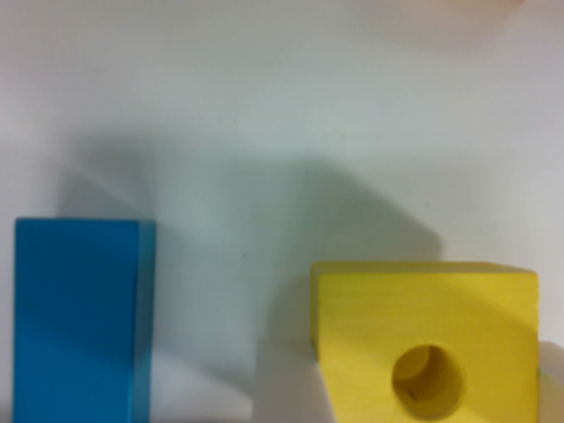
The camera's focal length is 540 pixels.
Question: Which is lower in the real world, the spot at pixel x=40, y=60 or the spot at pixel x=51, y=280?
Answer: The spot at pixel x=40, y=60

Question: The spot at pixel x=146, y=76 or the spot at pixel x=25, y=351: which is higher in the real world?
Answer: The spot at pixel x=25, y=351

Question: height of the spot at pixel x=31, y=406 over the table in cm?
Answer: 2.8 centimeters

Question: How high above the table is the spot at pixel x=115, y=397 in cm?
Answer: 2.8 centimeters

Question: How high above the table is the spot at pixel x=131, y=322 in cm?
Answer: 2.8 centimeters

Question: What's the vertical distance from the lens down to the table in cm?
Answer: 15.5 centimeters

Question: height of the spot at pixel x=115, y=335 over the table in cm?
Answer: 2.8 centimeters

